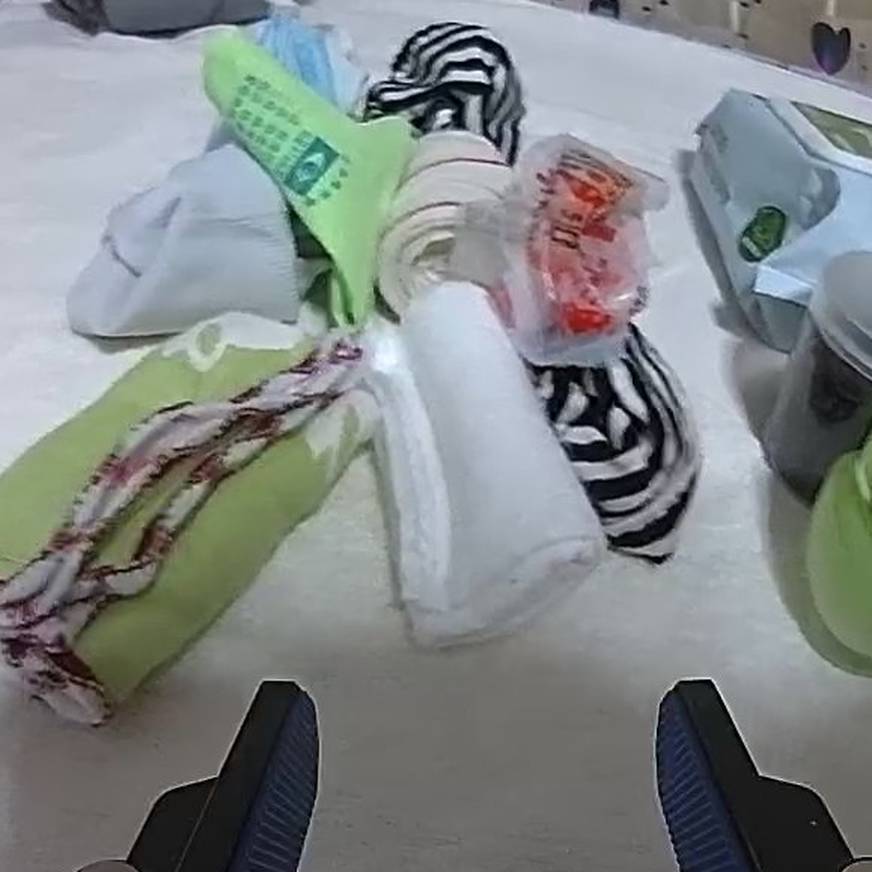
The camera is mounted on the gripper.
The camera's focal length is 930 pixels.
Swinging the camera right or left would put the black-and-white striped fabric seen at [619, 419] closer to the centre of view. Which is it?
right
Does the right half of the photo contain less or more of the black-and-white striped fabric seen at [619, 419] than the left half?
more
